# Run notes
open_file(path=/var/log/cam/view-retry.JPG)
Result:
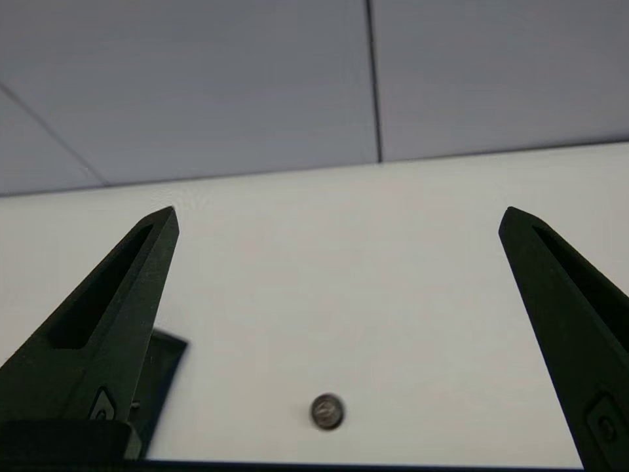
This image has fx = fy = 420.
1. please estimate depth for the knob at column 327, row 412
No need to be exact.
42 cm
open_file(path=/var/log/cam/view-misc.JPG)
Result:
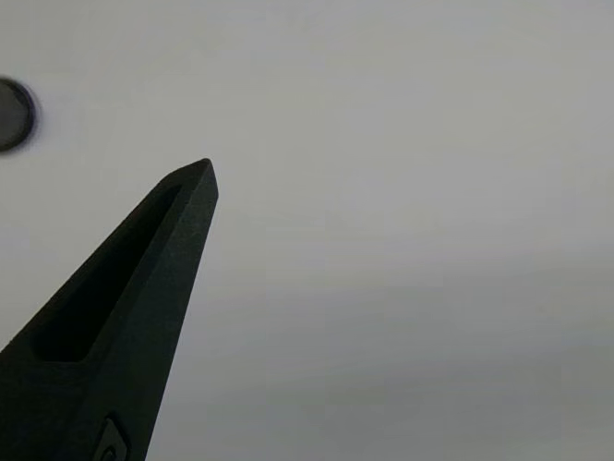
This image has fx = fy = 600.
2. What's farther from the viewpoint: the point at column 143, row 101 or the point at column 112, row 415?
the point at column 143, row 101
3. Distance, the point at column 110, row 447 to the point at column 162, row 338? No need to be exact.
2 cm
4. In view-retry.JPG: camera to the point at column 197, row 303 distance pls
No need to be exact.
51 cm
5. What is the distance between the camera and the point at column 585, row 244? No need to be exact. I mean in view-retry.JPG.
46 cm
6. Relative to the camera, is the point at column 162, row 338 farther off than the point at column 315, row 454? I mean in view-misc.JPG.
no
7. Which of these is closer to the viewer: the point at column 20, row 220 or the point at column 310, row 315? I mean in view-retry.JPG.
the point at column 310, row 315
